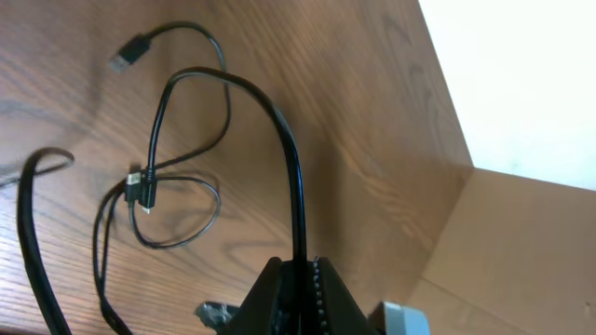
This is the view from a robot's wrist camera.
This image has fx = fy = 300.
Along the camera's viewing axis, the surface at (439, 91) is 721 mm out.
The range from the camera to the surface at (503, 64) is 608 mm.
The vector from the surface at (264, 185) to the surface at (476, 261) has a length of 750 mm.
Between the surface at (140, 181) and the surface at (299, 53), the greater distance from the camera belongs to the surface at (299, 53).
